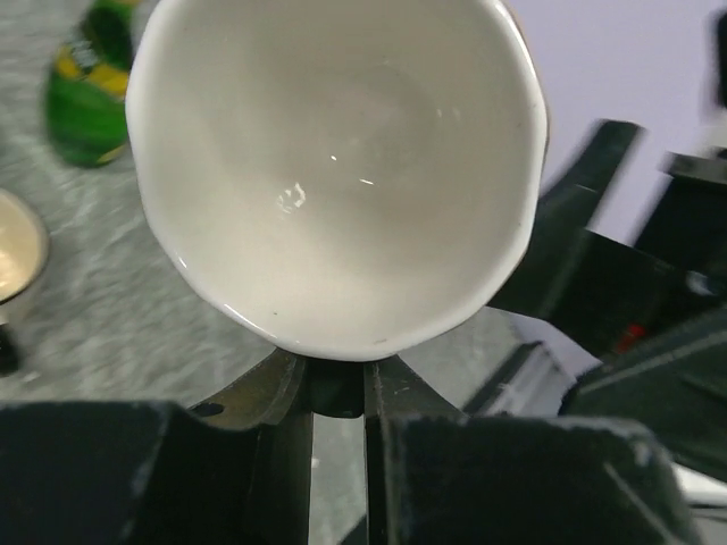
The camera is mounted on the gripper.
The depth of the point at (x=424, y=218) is 10.3 cm.
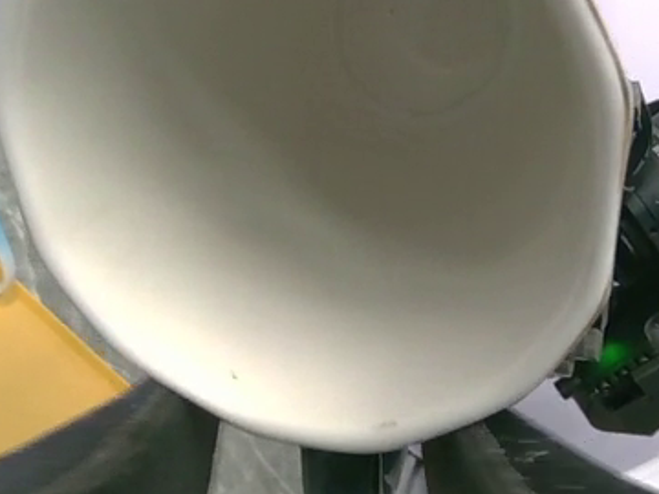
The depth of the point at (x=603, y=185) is 7.4 cm.
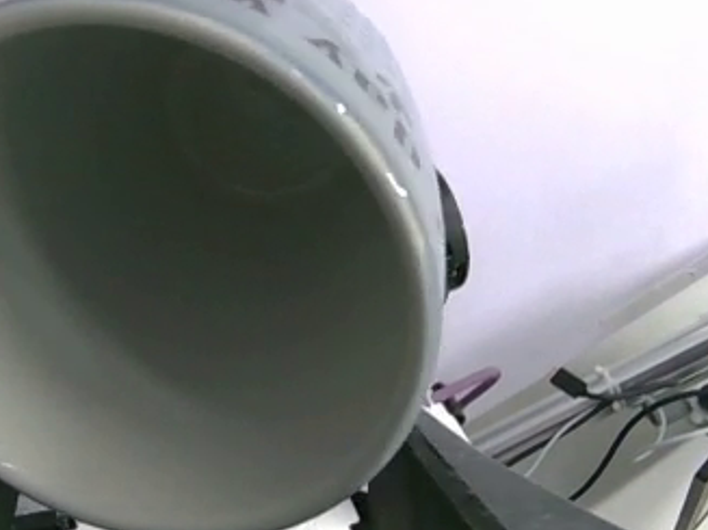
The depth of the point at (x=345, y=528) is 54.9 cm.
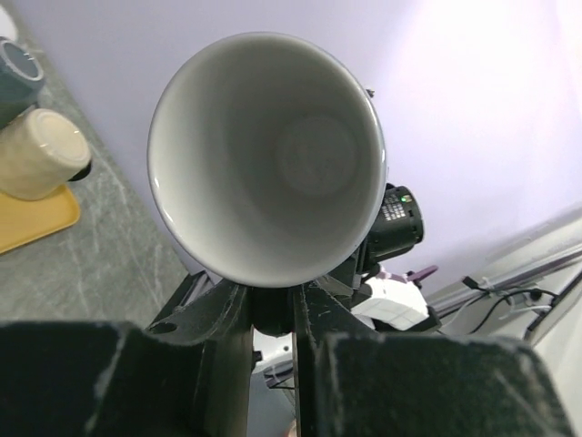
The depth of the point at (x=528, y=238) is 76.8 cm.
